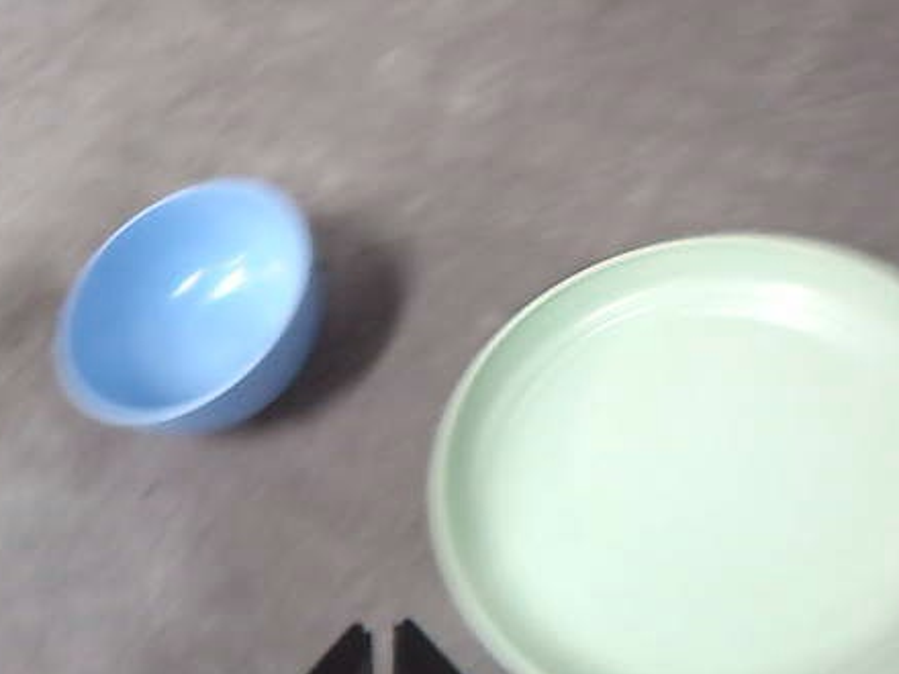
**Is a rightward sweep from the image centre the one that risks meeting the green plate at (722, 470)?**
Yes

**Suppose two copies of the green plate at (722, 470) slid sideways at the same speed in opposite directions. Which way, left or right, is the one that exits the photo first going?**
Right

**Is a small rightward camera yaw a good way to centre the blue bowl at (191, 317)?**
No

